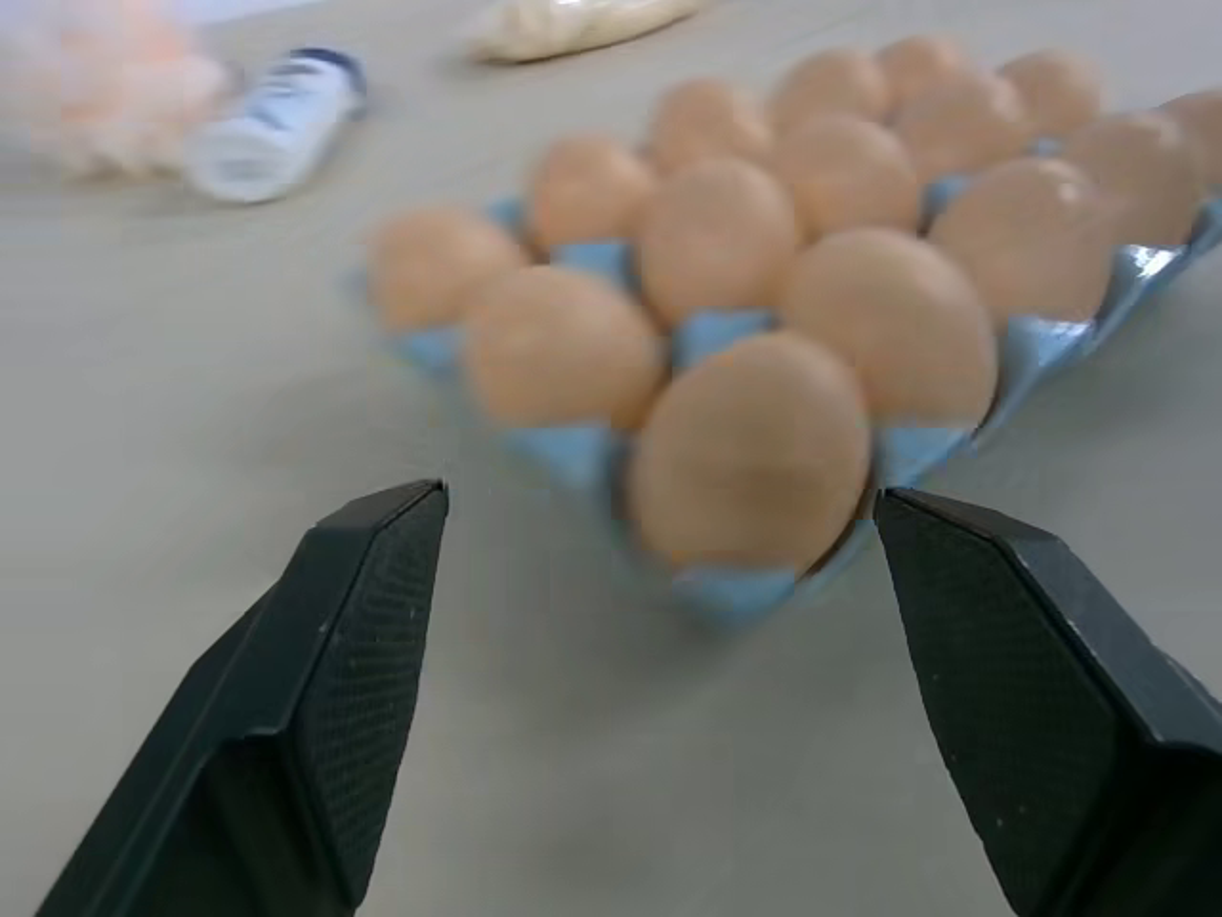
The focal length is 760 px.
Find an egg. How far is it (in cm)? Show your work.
Pixel: (749, 469)
Edges: (637, 449), (870, 453)
Apparent size = sqrt((870 - 637)^2 + (453 - 449)^2) = 233 px
Real size: about 3.7 cm
Depth = focal length * real size / apparent size = 760 * 3.7 / 233 = 12.1 cm
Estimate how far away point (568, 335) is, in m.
0.136
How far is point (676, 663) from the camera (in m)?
0.131
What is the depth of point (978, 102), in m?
0.188
